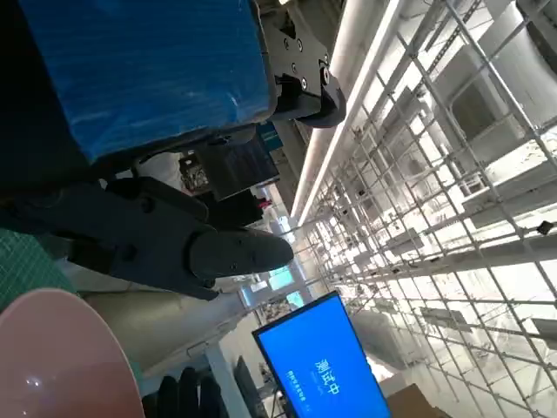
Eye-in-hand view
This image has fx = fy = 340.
[request] How far into the scene is point (65,289), counting from the camera in metres? Just the number.
[reply] 0.48
[request] Please compute the straight-line distance between point (288,346) and point (347,385). Answer in metres. Just the number.
[reply] 0.26
[request] As seen in the photo, which lies farther from the camera: point (26,393) or point (230,347)?
[reply] point (230,347)
[request] What depth does the camera see point (262,389) at in metres? Just the number.
[reply] 1.31
[request] is the camera less than 0.88m away from point (347,385)
Yes or no?
[reply] No
[request] Length of the straight line joining point (230,347) and point (26,393) in metres? Just the number.
[reply] 1.00
